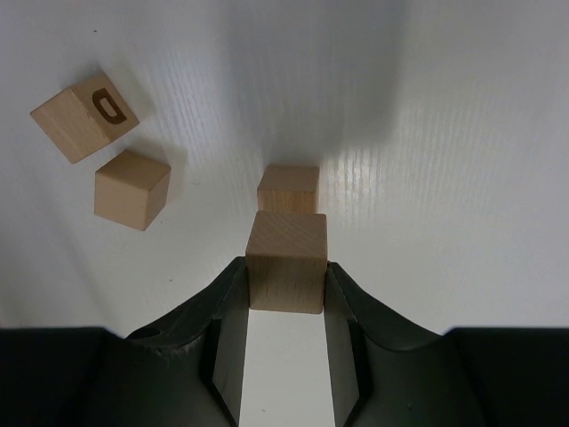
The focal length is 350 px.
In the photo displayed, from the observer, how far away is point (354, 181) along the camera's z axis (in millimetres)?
196

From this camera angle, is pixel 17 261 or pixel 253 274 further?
pixel 17 261

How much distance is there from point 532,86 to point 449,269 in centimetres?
11.2

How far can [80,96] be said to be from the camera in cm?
16.2

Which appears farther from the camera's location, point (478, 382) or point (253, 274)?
point (253, 274)

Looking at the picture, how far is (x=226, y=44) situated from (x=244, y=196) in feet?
0.27

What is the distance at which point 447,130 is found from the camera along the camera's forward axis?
174mm

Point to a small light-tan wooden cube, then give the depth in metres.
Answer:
(286, 260), 0.134 metres

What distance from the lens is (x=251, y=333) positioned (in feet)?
0.92

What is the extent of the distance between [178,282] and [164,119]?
0.405ft

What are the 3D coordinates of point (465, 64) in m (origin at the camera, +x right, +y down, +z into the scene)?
(0.079, -0.070, 0.157)

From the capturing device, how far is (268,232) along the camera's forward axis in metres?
0.14

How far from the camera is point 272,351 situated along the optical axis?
29.0cm

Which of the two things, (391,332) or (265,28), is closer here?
(391,332)

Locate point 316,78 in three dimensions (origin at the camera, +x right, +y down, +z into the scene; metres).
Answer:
(0.012, -0.067, 0.169)

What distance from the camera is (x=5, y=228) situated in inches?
9.85

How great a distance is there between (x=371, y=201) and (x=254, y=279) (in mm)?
93

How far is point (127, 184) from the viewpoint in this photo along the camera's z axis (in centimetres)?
18.2
